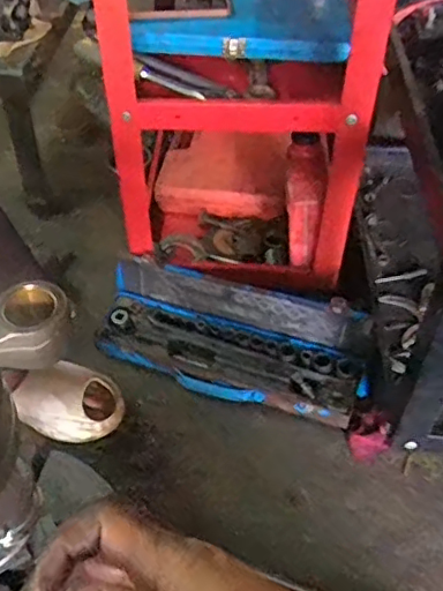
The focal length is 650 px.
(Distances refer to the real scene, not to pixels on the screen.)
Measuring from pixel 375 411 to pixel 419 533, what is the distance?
17.5 cm

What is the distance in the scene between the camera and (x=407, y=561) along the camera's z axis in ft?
2.91

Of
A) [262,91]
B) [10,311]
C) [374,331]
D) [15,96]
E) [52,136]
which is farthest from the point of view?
[52,136]

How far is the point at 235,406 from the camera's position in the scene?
101.7cm

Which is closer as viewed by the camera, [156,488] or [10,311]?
[10,311]

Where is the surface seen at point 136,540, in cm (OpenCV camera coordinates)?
(-3.6, 10.4, 26.8)

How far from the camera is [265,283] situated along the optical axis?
103.7 centimetres

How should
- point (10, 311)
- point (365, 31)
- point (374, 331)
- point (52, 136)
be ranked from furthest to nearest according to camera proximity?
point (52, 136) > point (374, 331) > point (365, 31) > point (10, 311)

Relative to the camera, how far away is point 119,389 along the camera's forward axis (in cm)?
101.5

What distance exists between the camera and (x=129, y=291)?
114.4 cm

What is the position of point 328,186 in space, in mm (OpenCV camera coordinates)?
(154, -161, 997)

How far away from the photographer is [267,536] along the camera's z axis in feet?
2.92

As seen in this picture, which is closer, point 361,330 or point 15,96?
point 361,330

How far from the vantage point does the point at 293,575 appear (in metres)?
0.87

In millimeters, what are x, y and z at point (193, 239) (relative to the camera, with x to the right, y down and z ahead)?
(-55, -102, 1193)

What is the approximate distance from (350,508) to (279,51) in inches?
25.39

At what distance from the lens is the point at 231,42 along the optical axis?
94.3 centimetres

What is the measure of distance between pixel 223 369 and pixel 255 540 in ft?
0.88

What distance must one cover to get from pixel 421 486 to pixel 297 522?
0.610ft

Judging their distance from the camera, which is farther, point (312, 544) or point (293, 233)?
point (293, 233)

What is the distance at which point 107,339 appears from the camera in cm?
106.9

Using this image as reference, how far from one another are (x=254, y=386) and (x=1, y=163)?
0.67m

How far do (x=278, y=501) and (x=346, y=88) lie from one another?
22.31 inches
